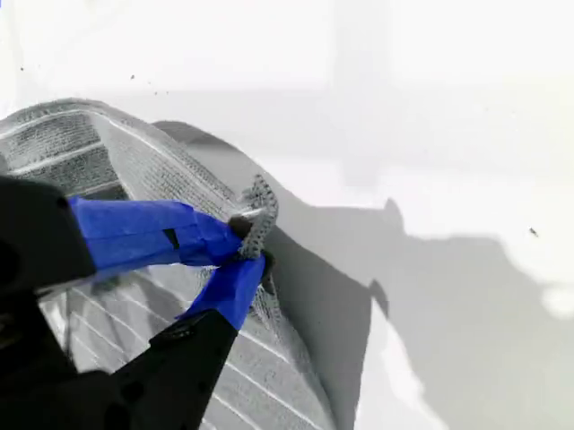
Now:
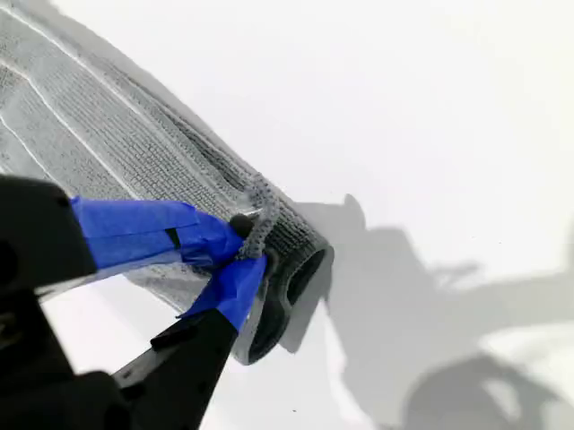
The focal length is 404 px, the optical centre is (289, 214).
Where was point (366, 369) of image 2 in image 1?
out of view
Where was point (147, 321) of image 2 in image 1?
out of view
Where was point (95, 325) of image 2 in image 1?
out of view
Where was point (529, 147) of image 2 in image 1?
out of view
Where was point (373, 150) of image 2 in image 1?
out of view
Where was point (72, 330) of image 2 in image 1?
out of view
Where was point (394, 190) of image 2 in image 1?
out of view
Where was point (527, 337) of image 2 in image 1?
out of view
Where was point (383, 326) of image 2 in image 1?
out of view
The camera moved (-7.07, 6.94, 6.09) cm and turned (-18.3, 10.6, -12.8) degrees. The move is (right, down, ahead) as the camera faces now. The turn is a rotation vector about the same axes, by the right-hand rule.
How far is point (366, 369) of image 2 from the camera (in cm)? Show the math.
In image 1: out of view, so can't triangulate
Depth by eye: about 19.1 cm
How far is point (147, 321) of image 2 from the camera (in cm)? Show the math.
In image 1: out of view, so can't triangulate
Depth by eye: about 27.8 cm
